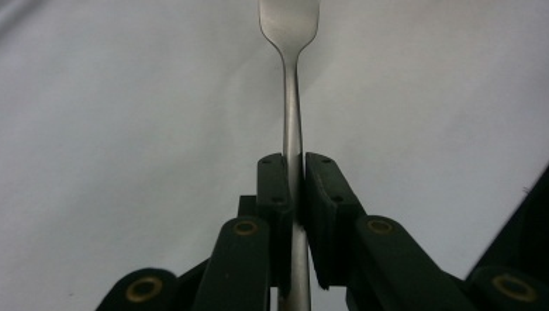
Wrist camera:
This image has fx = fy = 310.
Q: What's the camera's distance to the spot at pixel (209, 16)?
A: 14.8 cm
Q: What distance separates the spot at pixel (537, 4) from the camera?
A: 18.3 cm
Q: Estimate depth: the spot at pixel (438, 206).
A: 15.8 cm
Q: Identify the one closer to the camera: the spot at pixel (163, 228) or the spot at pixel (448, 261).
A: the spot at pixel (163, 228)
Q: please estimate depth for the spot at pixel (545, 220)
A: 17.1 cm
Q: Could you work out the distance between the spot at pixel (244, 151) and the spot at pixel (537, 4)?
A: 19.4 cm
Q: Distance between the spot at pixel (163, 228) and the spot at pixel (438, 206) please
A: 13.6 cm
